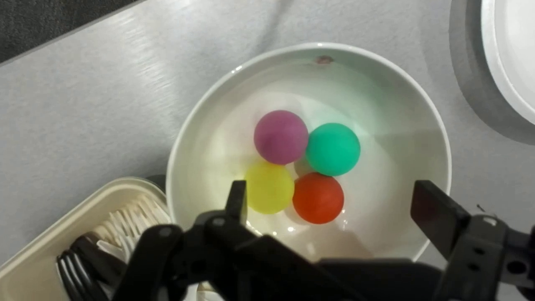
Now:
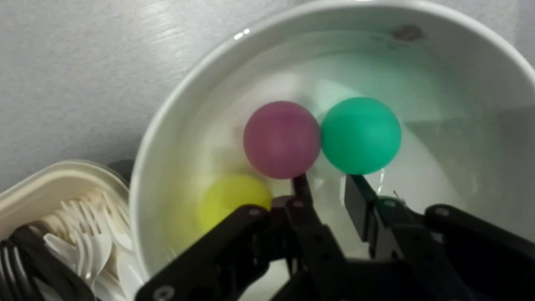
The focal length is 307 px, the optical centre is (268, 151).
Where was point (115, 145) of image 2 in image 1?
[143, 165]
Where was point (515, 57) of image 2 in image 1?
[398, 72]
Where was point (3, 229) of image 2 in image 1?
[69, 239]
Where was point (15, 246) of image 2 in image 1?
[75, 254]
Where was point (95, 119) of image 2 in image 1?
[127, 148]
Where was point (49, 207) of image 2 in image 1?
[100, 219]
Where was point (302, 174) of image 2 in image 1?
moved
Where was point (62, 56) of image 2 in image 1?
[99, 105]
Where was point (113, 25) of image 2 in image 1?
[135, 78]
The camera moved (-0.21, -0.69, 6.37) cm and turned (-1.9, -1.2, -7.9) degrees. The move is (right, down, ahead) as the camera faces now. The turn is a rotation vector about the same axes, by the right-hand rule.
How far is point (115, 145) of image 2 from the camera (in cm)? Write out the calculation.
Same point in image 1: (143, 165)
Lens distortion: small
Without the rotation = (143, 165) rotated by (1.9, 1.2, 7.9) degrees = (150, 138)
Disparity in x = 150 - 115 = 35 px
Pixels from centre = 150 - 268 = -118 px
Depth = (focal length * move right - pixels from centre * move ahead) / disparity = (307 * (-0.21) - (-118) * 6.37) / 35 = (-64.47 - (-751.66)) / 35 = 687.19 / 35 = 19.6 cm
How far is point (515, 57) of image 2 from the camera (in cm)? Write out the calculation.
Same point in image 1: (398, 72)
Lens distortion: small
Without the rotation = (398, 72) rotated by (1.9, 1.2, 7.9) degrees = (417, 80)
Disparity in x = 417 - 515 = -98 px
Pixels from centre = 417 - 268 = 149 px
Depth = (focal length * move right - pixels from centre * move ahead) / disparity = (307 * (-0.21) - 149 * 6.37) / (-98) = (-64.47 - 949.13) / (-98) = -1013.6 / (-98) = 10.3 cm
